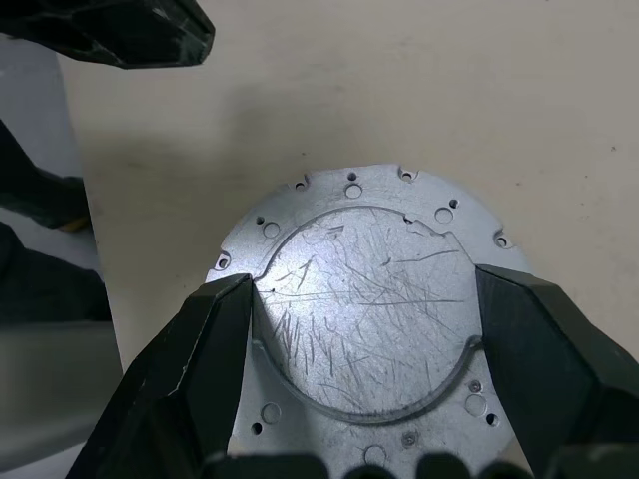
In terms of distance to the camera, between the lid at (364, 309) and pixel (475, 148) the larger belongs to pixel (475, 148).
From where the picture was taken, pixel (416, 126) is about 0.156m away.
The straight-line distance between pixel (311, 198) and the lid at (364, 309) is 0.036m.
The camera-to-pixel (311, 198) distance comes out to 0.112m.
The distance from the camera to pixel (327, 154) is 0.157m.
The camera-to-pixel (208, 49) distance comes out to 0.089m.
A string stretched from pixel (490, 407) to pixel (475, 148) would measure 0.099m.
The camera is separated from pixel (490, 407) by 0.087m.
